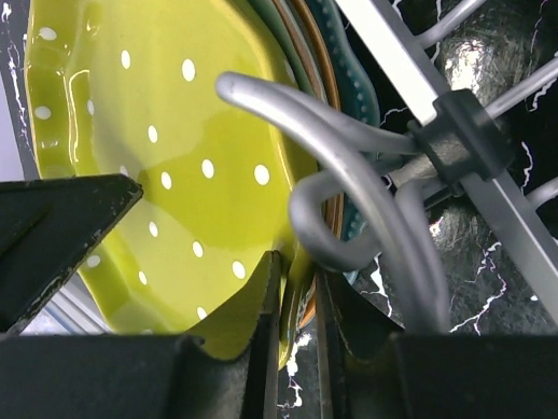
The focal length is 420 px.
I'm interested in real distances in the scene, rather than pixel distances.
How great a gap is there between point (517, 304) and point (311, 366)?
0.128 m

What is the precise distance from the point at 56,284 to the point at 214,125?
0.284ft

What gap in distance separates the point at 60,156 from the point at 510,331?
0.781ft

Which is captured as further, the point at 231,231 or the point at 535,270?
the point at 231,231

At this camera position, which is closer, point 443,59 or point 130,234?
point 443,59

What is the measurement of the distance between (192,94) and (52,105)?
0.114 m

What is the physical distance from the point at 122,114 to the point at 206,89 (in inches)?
2.56

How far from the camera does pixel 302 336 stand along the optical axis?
24.1 centimetres

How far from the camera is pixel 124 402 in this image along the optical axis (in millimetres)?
32

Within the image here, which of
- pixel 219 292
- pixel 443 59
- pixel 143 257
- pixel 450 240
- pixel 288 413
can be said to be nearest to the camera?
pixel 443 59

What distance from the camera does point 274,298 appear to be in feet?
0.333

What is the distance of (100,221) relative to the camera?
179mm

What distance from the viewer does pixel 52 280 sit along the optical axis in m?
0.165

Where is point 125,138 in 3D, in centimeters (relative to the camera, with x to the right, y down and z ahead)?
(-7.2, -3.3, 20.2)

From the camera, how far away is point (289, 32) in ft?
0.395

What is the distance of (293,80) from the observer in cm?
11.9

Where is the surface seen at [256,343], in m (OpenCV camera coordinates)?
(-0.004, 0.023, 0.072)

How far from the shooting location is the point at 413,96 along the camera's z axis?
0.087 meters

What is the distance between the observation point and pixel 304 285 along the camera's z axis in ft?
0.412

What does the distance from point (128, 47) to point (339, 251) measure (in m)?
0.133

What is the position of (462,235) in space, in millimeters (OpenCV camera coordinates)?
(72, 10, 160)

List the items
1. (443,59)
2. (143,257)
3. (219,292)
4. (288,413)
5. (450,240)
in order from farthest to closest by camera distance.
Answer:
(288,413) → (143,257) → (219,292) → (450,240) → (443,59)

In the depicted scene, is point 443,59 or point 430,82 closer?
point 430,82
